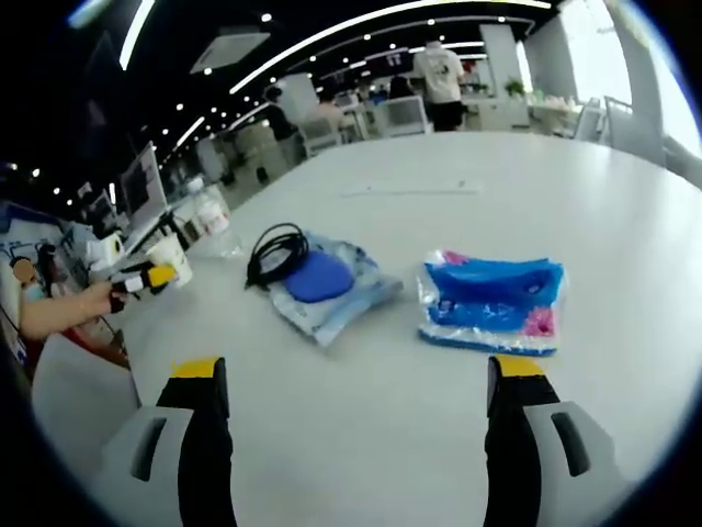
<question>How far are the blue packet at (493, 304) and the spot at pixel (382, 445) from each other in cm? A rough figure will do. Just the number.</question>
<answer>15</answer>
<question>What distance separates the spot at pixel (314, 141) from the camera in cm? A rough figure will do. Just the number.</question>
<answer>280</answer>
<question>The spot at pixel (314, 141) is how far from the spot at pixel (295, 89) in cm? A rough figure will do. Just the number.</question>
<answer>122</answer>
